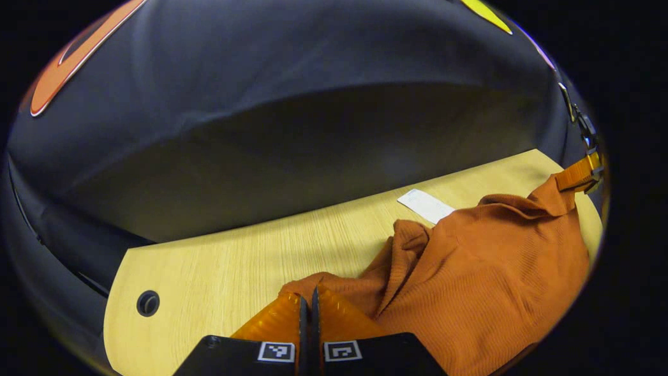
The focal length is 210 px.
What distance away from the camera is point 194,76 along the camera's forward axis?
11.1 centimetres

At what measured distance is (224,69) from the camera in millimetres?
118

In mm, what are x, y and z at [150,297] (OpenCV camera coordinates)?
(-287, 194, 177)

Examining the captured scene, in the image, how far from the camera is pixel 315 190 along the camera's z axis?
25.9 centimetres

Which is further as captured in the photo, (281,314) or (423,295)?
(423,295)

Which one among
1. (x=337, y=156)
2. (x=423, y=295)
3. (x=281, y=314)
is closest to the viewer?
(x=281, y=314)

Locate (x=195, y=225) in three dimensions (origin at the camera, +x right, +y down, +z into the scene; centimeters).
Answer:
(-20.4, 6.1, 24.7)

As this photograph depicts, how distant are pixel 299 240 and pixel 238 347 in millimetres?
209

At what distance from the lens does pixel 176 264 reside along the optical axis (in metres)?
0.234

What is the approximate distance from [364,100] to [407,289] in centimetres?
19.9

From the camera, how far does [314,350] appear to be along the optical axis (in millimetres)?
61

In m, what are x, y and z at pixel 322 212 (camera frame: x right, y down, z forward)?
(-0.016, 0.040, 0.289)

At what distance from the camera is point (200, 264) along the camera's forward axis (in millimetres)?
235

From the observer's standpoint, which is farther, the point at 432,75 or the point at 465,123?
the point at 465,123

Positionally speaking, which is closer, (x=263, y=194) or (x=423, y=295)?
(x=423, y=295)

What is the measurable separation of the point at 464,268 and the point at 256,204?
26.0 centimetres

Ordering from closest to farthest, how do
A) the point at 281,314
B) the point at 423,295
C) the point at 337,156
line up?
1. the point at 281,314
2. the point at 423,295
3. the point at 337,156

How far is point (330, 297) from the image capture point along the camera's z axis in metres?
0.111

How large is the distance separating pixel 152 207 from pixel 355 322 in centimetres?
28.1

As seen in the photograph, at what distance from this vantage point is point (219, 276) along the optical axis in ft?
0.717

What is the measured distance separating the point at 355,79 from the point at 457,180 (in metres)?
0.267

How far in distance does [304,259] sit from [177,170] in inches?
7.45

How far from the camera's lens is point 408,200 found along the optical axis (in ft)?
0.943
